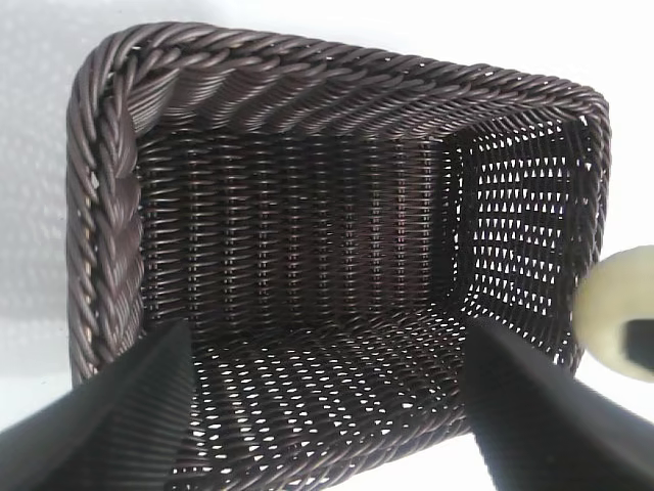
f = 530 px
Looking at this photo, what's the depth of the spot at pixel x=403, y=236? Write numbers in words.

Three hundred thirty-nine millimetres

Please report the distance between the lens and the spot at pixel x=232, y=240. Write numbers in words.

Two hundred eighty-four millimetres

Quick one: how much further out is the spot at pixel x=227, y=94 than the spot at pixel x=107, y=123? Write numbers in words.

Fifty-one millimetres

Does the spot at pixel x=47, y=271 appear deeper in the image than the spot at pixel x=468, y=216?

No

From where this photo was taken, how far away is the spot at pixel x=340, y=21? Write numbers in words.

Three hundred fourteen millimetres

